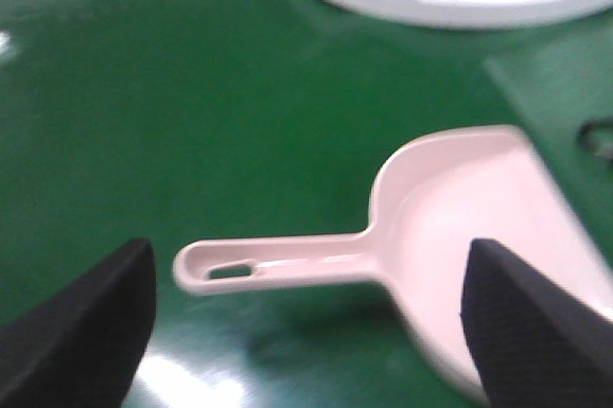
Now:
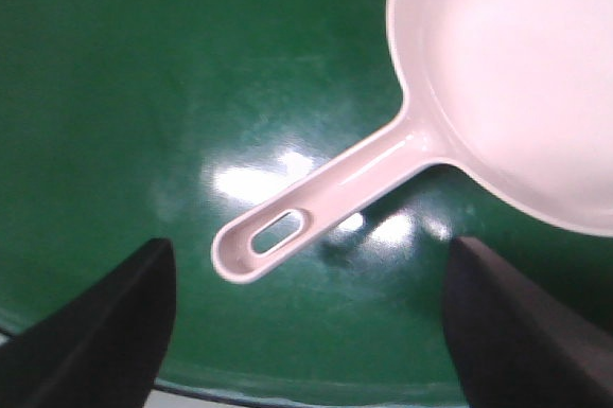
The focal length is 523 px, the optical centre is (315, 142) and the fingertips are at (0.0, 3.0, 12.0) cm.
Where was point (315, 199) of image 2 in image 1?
[269, 262]
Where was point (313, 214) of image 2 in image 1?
[263, 270]
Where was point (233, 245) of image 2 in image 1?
[195, 263]
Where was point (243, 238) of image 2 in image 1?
[204, 265]
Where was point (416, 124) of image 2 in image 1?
[370, 247]
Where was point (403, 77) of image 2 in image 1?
[375, 212]
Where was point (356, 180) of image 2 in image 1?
[306, 263]
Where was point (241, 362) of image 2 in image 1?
out of view
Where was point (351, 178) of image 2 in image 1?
[303, 260]
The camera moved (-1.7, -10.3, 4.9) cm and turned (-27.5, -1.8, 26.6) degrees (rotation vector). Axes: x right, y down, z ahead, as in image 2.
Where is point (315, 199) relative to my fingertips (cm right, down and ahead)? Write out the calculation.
Same point in image 1: (269, 262)
Lens distortion: small
Without the rotation = (269, 262) rotated by (27.5, 1.8, -26.6) degrees = (285, 19)
Parallax in y = 19 - 199 = -180 px
Pixels from centre = 19 - 142 = -123 px
Depth = (focal length × move down - pixels from centre × move ahead) / parallax = (523 × (-10.3) - (-123) × 4.9) / (-180) = (-5386.9 - (-602.7)) / (-180) = -4784.2 / (-180) = 26.6 cm
Right of the camera = (x - centre x) × depth / focal length = (315 - 315) × 26.6 / 523 = 0.0 cm
Down from the camera = (y - centre y) × depth / focal length = (199 - 142) × 26.6 / 523 = 2.9 cm
Offset = (right, down, depth) - fingertips = (0.0, 2.9, 26.6) - (0.0, 3.0, 12.0) = (0.0, -0.1, 14.6) cm
Would the fingertips close on that exact spot? no
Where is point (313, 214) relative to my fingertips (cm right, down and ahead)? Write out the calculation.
Same point in image 1: (263, 270)
Lens distortion: small
Without the rotation = (263, 270) rotated by (27.5, 1.8, -26.6) degrees = (284, 29)
Parallax in y = 29 - 214 = -185 px
Pixels from centre = 29 - 142 = -113 px
Depth = (focal length × move down - pixels from centre × move ahead) / parallax = (523 × (-10.3) - (-113) × 4.9) / (-185) = (-5386.9 - (-553.7)) / (-185) = -4833.2 / (-185) = 26.1 cm
Right of the camera = (x - centre x) × depth / focal length = (313 - 315) × 26.1 / 523 = -0.1 cm
Down from the camera = (y - centre y) × depth / focal length = (214 - 142) × 26.1 / 523 = 3.6 cm
Offset = (right, down, depth) - fingertips = (-0.1, 3.6, 26.1) - (0.0, 3.0, 12.0) = (-0.1, 0.6, 14.1) cm
Would the fingertips close on that exact spot? no
